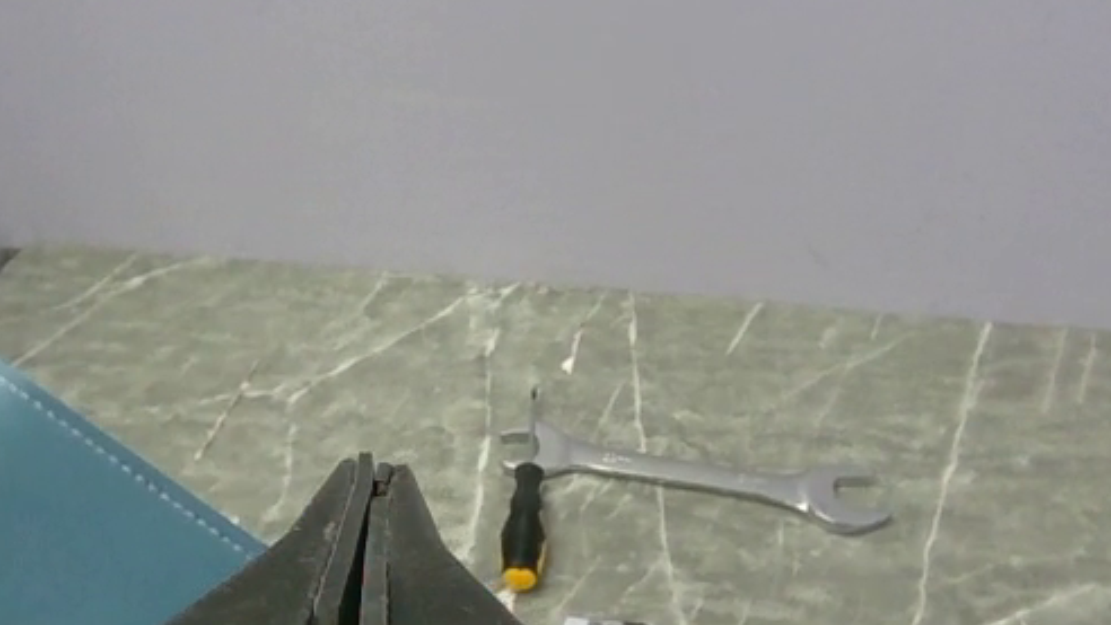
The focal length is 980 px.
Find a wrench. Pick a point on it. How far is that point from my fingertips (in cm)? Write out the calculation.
Where the fingertips would meet: at (372, 486), depth ≈ 14.9 cm
Wrench: at (802, 493), depth ≈ 56.6 cm
Ahead = object depth − fingertip depth = 56.6 − 14.9 = 41.7 cm
Right of the fingertips ≈ 23.3 cm
Down from the fingertips ≈ 5.7 cm
Distance = √(ahead² + right² + down²) = √(41.7² + 23.3² + 5.7²) = 48.1 cm
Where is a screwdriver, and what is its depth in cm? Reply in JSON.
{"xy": [522, 535], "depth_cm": 54.2}
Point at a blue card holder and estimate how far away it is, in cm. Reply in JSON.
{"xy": [10, 535], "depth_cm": 18.4}
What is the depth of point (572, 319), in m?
0.717
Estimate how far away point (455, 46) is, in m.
0.650
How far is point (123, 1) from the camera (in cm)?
69.9
